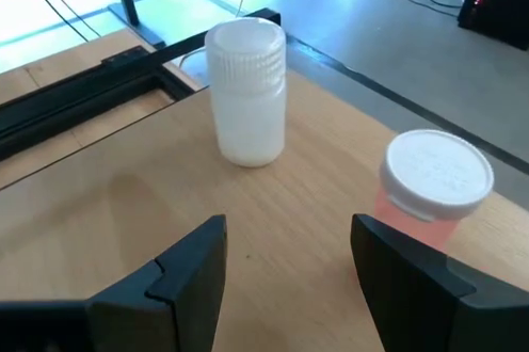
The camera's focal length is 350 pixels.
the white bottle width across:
3 cm
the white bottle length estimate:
7 cm
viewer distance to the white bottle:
14 cm
